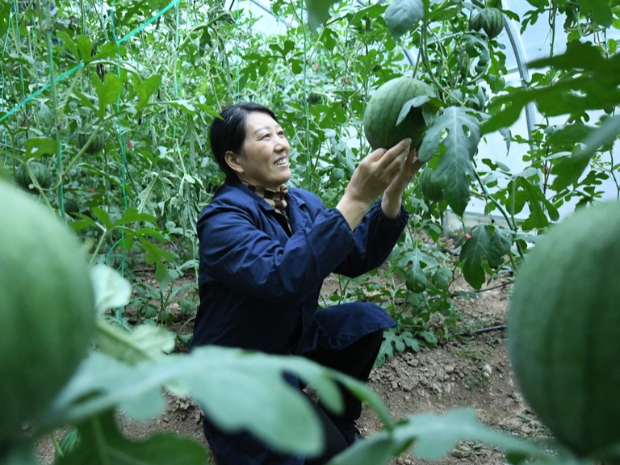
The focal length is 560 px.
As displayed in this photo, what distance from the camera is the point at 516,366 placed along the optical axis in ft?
1.95

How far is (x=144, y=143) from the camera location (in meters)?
3.75

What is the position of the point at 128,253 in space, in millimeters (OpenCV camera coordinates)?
(-1477, 174, 4532)

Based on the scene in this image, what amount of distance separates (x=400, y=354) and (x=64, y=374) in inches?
131

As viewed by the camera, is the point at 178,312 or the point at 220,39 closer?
the point at 220,39

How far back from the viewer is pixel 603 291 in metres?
0.51

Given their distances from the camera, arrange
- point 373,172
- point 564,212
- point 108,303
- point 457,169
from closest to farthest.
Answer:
point 108,303 → point 457,169 → point 373,172 → point 564,212

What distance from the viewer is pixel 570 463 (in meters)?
0.45

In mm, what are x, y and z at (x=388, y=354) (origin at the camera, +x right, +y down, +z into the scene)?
(473, 737, 3421)

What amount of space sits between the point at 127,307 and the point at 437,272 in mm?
2030

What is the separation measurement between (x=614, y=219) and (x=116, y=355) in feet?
1.69

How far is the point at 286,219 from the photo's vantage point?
2.57m

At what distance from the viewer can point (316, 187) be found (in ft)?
12.7

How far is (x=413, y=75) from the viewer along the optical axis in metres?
1.81

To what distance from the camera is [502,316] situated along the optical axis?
422 cm

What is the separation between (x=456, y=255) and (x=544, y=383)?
4704mm

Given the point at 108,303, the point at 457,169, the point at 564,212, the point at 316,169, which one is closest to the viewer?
the point at 108,303

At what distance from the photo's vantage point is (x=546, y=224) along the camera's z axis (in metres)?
2.10

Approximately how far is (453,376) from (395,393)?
0.41 metres

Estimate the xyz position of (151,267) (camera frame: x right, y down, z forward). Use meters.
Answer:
(-1.31, 0.29, 4.62)

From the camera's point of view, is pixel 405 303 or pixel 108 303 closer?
pixel 108 303

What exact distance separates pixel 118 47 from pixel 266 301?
121cm
